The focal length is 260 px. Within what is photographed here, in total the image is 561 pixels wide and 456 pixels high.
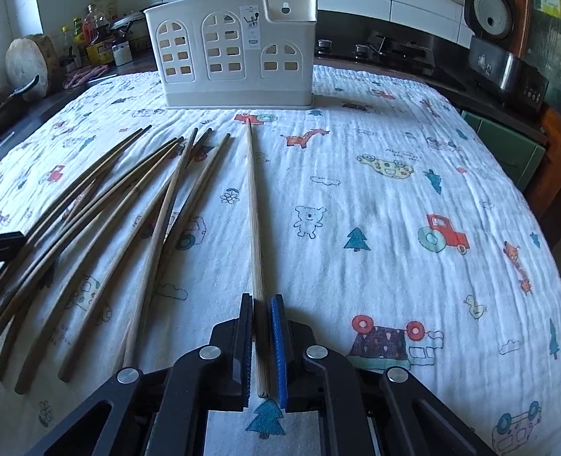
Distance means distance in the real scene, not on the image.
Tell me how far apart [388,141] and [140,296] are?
25.0cm

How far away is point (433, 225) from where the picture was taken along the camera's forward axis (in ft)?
0.547

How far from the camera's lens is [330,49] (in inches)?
24.31

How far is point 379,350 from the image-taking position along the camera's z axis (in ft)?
0.369

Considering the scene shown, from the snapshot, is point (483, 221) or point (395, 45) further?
point (395, 45)

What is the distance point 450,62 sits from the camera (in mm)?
798

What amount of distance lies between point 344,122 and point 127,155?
22.7 centimetres

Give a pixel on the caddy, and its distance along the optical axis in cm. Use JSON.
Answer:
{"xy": [234, 48], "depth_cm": 23.1}

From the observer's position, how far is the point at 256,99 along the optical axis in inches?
10.86

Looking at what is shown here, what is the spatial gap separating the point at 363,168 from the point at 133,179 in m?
0.188

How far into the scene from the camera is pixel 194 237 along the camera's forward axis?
0.155m

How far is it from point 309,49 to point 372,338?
268 mm

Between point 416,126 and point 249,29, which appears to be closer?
point 249,29

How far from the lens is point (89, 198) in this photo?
7.14 inches

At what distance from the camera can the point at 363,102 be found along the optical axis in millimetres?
311

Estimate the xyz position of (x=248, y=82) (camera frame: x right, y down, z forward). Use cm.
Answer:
(-3.2, -16.3, 26.1)

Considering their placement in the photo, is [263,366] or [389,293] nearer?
[263,366]

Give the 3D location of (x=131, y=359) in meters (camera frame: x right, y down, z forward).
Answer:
(-0.072, 0.064, 0.102)

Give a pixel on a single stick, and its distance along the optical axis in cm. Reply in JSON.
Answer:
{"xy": [253, 211], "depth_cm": 16.7}
